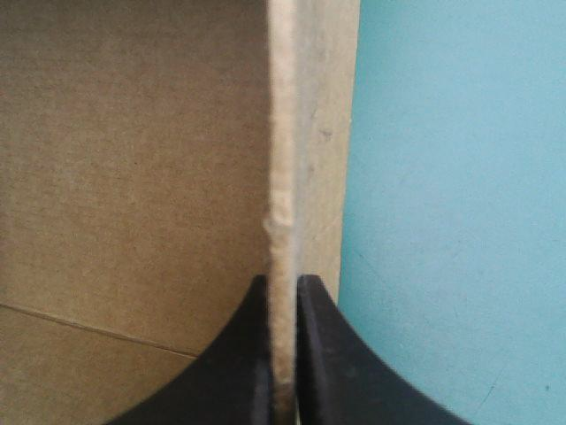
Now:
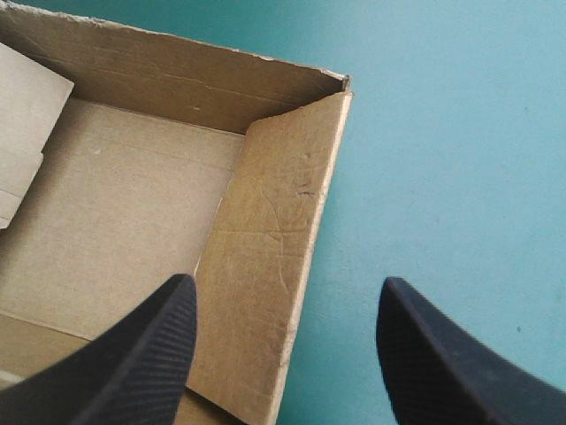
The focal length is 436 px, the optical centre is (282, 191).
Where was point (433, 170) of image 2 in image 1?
[490, 224]
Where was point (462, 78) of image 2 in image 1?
[530, 132]
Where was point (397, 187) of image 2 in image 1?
[452, 237]
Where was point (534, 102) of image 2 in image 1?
out of view
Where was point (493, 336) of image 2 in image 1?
[530, 393]
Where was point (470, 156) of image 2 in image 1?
[530, 213]
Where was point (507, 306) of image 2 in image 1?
[548, 367]
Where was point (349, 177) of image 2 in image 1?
[405, 222]
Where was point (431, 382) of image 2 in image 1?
on the gripper
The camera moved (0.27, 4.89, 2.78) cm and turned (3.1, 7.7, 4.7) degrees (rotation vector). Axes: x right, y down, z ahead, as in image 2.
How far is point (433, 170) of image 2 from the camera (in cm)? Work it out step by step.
Match in image 1: (490, 224)
Lens distortion: small
Without the rotation = (490, 224) rotated by (-3.1, -7.7, -4.7) degrees = (426, 231)
Parallax in y = 231 - 170 = 61 px
Pixels from centre = 231 - 191 = 40 px
Depth = (focal length * move down - pixels from centre * move ahead) / parallax = (436 * 4.89 - 40 * 2.78) / 61 = (2132.04 - 111.2) / 61 = 2020.84 / 61 = 33.1 cm
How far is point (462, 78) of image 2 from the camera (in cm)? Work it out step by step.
Match in image 1: (530, 132)
Lens distortion: small
Without the rotation = (530, 132) rotated by (-3.1, -7.7, -4.7) degrees = (452, 142)
Parallax in y = 142 - 78 = 64 px
Pixels from centre = 142 - 191 = -49 px
Depth = (focal length * move down - pixels from centre * move ahead) / parallax = (436 * 4.89 - (-49) * 2.78) / 64 = (2132.04 - (-136.22)) / 64 = 2268.26 / 64 = 35.4 cm
